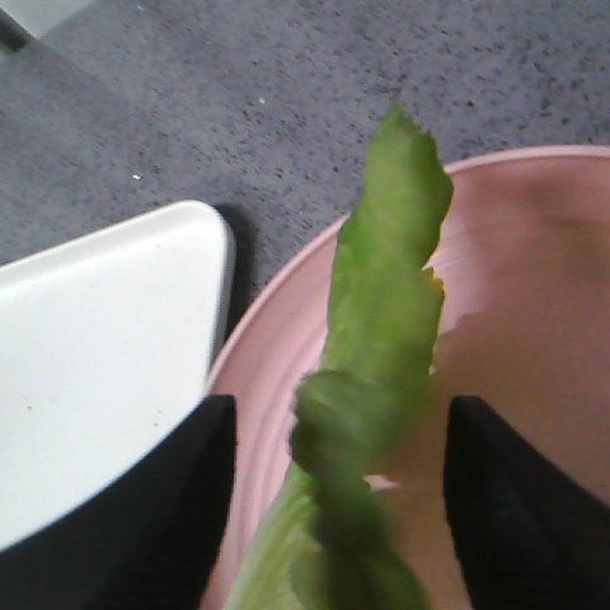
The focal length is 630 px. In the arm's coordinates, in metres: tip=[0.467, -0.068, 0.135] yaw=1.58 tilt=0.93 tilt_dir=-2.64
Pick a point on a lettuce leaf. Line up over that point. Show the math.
Lettuce leaf: pixel (320, 553)
Where the gripper would land: (345, 442)
Error right in the image ≈ -0.004 m
Error up in the image ≈ -0.019 m
Image right, in the arm's axes = (cos(yaw), sin(yaw)) = (cos(1.58), sin(1.58)) = (-0.009, 1.000)
Image up, in the arm's axes = (-sin(yaw), cos(yaw)) = (-1.000, -0.009)
Move = error right * image right + error up * image up = -0.004 * (-0.009, 1.000) + (-0.019) * (-1.000, -0.009) = (0.019, -0.004) m
New position = tip + move = (0.467, -0.068) + (0.019, -0.004) = (0.486, -0.072) m
Length of the move = sqrt(0.019^2 + (-0.004)^2) = 0.019 m
Already lined up (within 0.02 m)? 0.019 < 0.02, so yes
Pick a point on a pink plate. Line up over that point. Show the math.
Pink plate: pixel (594, 263)
Where the gripper would land: (345, 442)
Error right in the image ≈ 0.041 m
Error up in the image ≈ 0.057 m
Image right, in the arm's axes = (cos(yaw), sin(yaw)) = (cos(1.58), sin(1.58)) = (-0.009, 1.000)
Image up, in the arm's axes = (-sin(yaw), cos(yaw)) = (-1.000, -0.009)
Move = error right * image right + error up * image up = 0.041 * (-0.009, 1.000) + 0.057 * (-1.000, -0.009) = (-0.057, 0.040) m
New position = tip + move = (0.467, -0.068) + (-0.057, 0.040) = (0.410, -0.028) m
Length of the move = sqrt((-0.057)^2 + 0.040^2) = 0.070 m
Already lined up (within 0.02 m)? 0.070 >= 0.02, so no
